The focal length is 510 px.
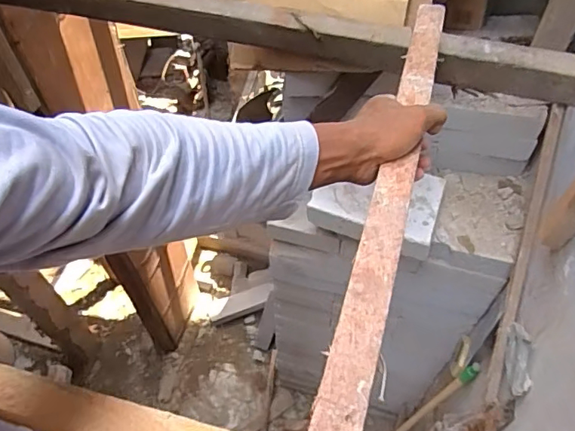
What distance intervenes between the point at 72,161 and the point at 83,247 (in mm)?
62

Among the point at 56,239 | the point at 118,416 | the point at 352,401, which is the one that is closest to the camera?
the point at 56,239

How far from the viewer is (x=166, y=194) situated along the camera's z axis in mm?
348

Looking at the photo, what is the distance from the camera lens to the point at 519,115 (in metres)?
1.168

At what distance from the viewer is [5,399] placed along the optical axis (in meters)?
0.413

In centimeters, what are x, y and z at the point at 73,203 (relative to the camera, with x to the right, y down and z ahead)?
(-12.2, -0.7, 28.3)

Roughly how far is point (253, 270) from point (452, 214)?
1.647m

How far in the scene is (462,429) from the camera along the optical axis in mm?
1231

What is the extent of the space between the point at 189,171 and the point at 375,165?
20.1 cm

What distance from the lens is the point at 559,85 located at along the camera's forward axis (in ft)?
2.206

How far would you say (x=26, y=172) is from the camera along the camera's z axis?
0.815 feet

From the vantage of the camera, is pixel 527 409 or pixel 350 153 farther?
pixel 527 409

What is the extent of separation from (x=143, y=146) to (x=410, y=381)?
1689 millimetres

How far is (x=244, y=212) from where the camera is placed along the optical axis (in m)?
0.416

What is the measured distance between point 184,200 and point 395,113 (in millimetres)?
234

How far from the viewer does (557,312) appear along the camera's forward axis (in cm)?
92.7

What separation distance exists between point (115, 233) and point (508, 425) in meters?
0.956

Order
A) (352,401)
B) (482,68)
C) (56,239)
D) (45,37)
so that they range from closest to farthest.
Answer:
(56,239), (352,401), (482,68), (45,37)

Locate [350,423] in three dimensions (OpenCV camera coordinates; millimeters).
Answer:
(41, 139, 357)

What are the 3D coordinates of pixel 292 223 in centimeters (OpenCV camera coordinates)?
(1.0, 1.8, 137.1)

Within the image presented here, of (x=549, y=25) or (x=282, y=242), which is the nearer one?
(x=549, y=25)

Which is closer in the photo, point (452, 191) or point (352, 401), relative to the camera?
point (352, 401)

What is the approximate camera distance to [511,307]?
113.7cm
